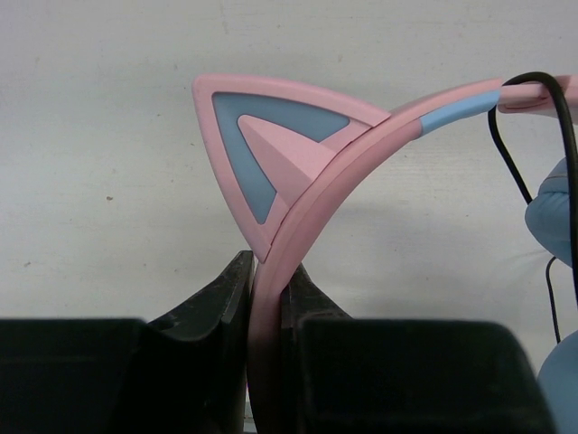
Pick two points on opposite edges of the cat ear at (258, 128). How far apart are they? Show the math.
Actual span ≈ 4.1 cm
Opposite edges: (198, 77), (316, 179)
Span in the image = sqrt((316 - 198)^2 + (179 - 77)^2) = 156 px
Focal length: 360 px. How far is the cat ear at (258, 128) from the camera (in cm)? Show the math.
Depth = focal length * actual span / span in the image = 360 * 4.1 / 156 = 9.5 cm
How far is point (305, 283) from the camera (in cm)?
10.6
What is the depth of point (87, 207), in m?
0.377
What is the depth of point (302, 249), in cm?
10.3
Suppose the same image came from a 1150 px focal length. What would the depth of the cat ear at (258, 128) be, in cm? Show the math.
Depth = focal length * actual span / span in the image = 1150 * 4.1 / 156 = 30.2 cm
